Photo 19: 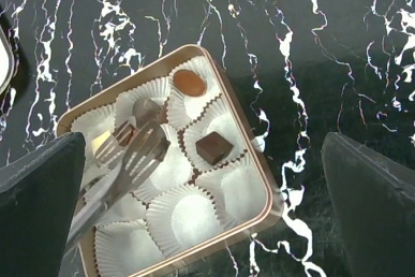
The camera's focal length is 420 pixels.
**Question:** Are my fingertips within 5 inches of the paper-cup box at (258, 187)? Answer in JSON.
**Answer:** {"answer": false}

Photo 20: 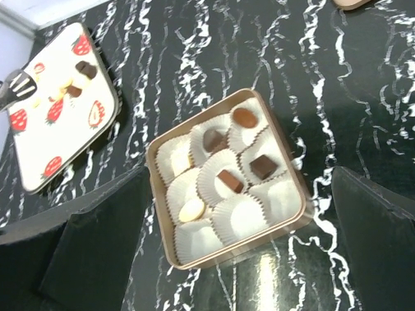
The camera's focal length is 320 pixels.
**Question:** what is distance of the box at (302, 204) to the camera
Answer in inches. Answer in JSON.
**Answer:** {"answer_in": 13.9}

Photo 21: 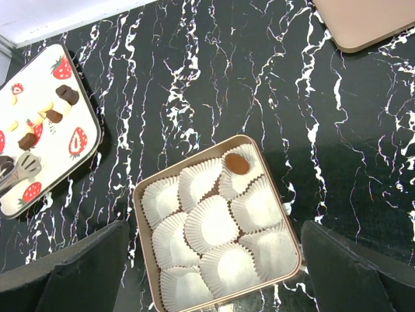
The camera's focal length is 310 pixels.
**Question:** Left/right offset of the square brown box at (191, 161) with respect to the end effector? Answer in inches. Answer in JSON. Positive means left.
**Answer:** {"left_in": 1.3}

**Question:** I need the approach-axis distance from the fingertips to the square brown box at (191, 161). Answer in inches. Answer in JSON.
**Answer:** {"answer_in": 8.5}

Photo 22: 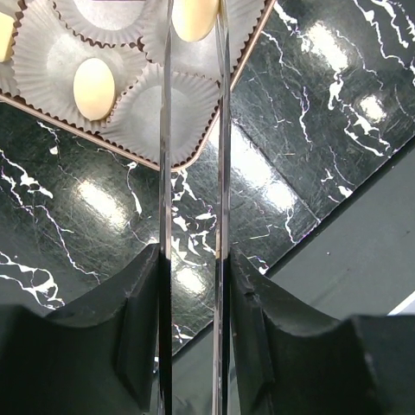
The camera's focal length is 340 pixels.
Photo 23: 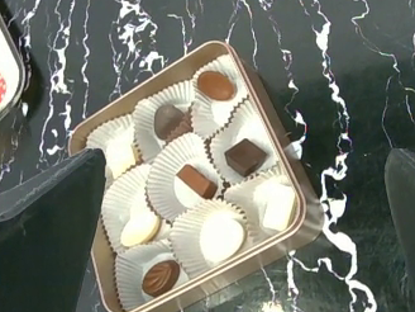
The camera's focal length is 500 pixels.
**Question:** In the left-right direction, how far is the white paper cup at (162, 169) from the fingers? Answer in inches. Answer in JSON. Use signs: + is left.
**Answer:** {"left_in": 3.0}

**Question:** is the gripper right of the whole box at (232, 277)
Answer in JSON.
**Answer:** {"answer": true}

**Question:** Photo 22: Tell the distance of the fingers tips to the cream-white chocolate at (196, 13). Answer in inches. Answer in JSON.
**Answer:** {"answer_in": 4.2}

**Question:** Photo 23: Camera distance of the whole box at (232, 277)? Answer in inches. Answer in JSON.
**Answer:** {"answer_in": 15.5}

